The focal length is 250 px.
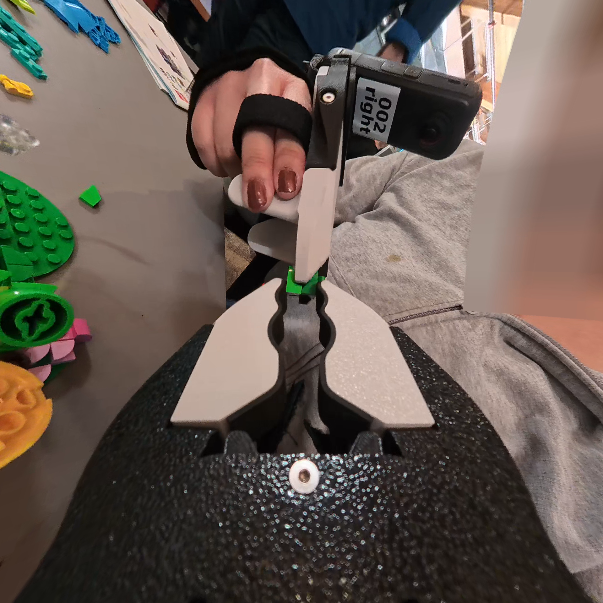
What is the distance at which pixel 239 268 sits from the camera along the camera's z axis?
115.6 centimetres

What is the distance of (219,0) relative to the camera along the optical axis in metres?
0.820

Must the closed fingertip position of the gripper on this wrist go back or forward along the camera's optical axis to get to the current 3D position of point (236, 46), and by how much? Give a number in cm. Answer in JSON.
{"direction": "forward", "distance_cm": 69.1}

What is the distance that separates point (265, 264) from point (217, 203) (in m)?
0.172

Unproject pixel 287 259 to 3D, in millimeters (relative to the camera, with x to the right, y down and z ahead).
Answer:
(-9, -29, 171)

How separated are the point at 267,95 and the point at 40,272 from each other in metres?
0.136

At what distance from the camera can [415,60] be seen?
3814mm

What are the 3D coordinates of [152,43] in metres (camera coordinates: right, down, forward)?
(-0.208, -0.361, 0.353)

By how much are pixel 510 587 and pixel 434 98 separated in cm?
21.6

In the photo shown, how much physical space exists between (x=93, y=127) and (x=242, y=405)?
9.81 inches

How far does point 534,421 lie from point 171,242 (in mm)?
276

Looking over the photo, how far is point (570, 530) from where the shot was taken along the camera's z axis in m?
0.129

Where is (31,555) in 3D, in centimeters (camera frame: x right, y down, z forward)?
(-8.6, 8.1, 8.1)

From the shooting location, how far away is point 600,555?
0.123 metres

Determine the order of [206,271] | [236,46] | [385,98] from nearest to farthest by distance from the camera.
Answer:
[385,98], [206,271], [236,46]

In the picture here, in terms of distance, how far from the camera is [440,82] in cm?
15.8

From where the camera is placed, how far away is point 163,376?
74mm

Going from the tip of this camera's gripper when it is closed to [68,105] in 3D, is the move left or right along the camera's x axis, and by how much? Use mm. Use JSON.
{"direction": "left", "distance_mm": 169}

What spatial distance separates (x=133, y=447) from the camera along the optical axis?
58 mm

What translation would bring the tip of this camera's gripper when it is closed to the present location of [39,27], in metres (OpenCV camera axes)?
(-0.205, -0.205, 0.054)

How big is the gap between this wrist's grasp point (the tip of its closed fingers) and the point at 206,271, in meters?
0.114

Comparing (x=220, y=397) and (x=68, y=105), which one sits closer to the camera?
(x=220, y=397)

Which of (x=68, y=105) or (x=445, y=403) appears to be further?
(x=68, y=105)

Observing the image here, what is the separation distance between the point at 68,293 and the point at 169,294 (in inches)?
2.19

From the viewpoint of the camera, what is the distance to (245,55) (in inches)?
5.93

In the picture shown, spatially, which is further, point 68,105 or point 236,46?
point 236,46

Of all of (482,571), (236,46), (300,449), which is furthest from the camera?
(236,46)
